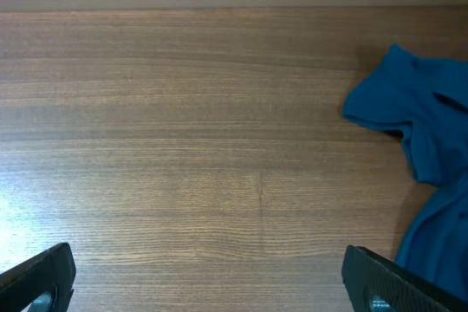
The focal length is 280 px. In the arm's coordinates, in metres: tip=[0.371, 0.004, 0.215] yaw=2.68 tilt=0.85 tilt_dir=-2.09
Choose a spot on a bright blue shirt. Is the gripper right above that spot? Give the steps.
Bright blue shirt: pixel (424, 98)
Where the gripper would land: (203, 272)
Error right in the image: about 0.286 m
Error up in the image: about 0.211 m
Image right, in the arm's axes = (cos(yaw), sin(yaw)) = (cos(2.68), sin(2.68)) = (-0.895, 0.445)
Image up, in the arm's axes = (-sin(yaw), cos(yaw)) = (-0.445, -0.895)
Move = error right * image right + error up * image up = 0.286 * (-0.895, 0.445) + 0.211 * (-0.445, -0.895) = (-0.350, -0.062) m
Goal = tip + move = (0.371, 0.004) + (-0.350, -0.062) = (0.021, -0.058) m
Length of the move = sqrt((-0.350)^2 + (-0.062)^2) = 0.355 m
Lined up (within 0.02 m)? 0.355 >= 0.02, so no
